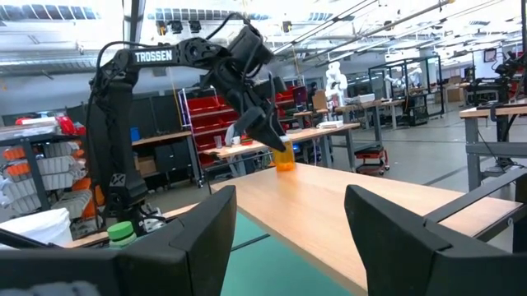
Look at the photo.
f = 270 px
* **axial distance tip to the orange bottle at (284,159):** 396 millimeters
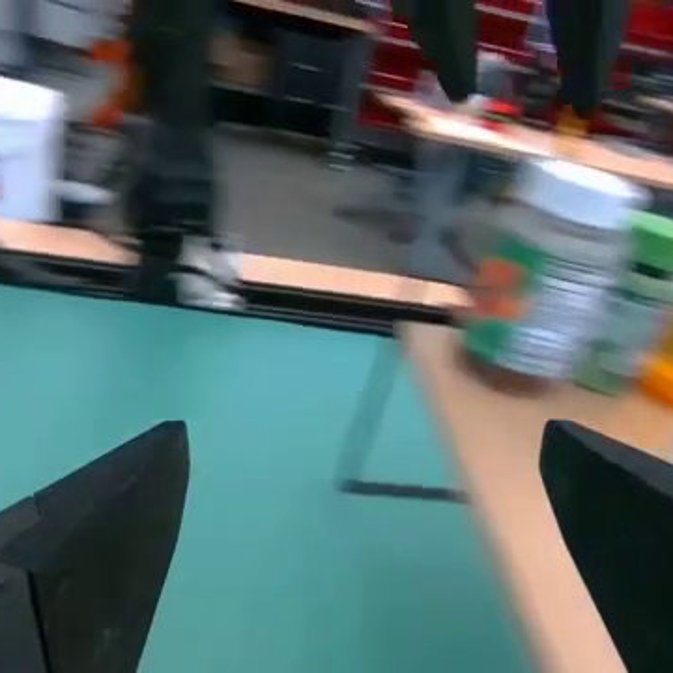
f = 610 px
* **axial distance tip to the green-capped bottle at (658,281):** 204 millimeters
